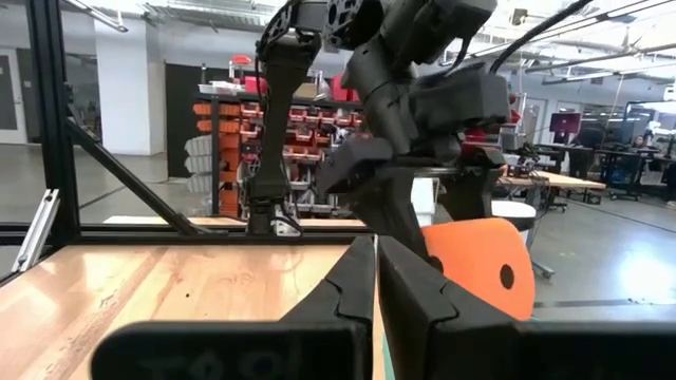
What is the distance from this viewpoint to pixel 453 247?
0.774ft

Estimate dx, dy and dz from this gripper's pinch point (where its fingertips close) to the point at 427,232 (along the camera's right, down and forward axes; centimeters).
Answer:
(5.1, 1.1, 13.2)

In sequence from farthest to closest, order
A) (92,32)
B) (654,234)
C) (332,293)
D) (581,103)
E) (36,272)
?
(581,103), (92,32), (654,234), (36,272), (332,293)

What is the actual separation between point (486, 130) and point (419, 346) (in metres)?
0.226

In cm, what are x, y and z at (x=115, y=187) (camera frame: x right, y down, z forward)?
(-257.0, -4.6, 387.3)

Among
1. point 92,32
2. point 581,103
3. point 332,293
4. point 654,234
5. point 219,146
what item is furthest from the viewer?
point 581,103

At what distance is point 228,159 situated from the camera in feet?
8.577

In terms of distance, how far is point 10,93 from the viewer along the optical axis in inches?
161.45

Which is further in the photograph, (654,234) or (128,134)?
(128,134)

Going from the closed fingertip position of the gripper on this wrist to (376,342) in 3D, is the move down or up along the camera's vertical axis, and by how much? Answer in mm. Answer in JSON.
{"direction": "down", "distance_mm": 171}

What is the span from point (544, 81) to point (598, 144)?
1.262 meters

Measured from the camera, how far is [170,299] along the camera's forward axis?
0.486 metres

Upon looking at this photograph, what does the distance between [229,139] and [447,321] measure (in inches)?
105.93

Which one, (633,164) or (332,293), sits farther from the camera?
(633,164)

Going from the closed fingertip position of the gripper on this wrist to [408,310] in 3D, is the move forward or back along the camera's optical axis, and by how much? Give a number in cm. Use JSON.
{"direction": "back", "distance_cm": 4.0}

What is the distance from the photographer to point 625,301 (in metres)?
2.382

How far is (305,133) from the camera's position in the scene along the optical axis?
233.3 cm

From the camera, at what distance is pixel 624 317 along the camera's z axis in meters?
2.178

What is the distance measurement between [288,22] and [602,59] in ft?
20.309

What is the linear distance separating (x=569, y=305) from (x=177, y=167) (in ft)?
13.408

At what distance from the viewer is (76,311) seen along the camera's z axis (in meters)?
0.438

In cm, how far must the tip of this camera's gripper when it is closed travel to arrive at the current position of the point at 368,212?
14.1

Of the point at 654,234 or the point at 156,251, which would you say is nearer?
the point at 156,251

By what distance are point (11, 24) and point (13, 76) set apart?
1.919 feet

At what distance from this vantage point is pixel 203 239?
27.02 inches

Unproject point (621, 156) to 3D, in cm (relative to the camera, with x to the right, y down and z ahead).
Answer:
(434.8, -53.5, 520.8)

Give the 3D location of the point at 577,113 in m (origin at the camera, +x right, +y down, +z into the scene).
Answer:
(3.458, -1.136, 4.921)
